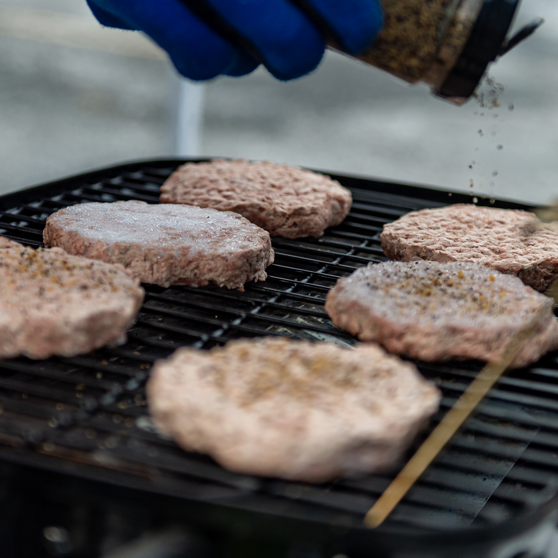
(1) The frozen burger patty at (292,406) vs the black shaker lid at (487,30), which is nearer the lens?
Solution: frozen burger patty
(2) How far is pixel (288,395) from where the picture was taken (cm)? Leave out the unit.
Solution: 44.4
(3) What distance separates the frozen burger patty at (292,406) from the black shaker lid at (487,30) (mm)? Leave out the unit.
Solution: 170
